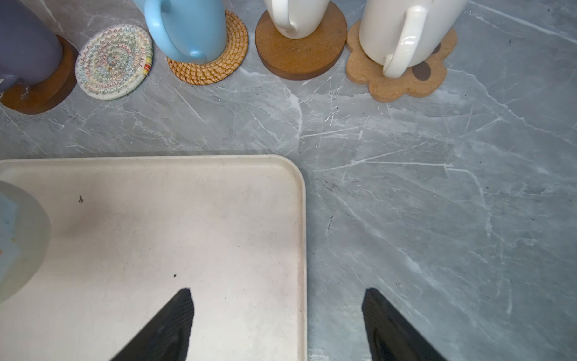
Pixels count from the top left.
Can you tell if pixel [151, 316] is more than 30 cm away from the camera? Nope.
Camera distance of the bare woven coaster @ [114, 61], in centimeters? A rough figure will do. 27 cm.
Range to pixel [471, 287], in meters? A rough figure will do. 0.20 m.
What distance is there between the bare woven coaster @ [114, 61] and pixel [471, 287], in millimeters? 459 mm.
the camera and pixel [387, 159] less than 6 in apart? Nope.
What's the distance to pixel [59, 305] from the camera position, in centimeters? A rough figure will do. 21 cm.
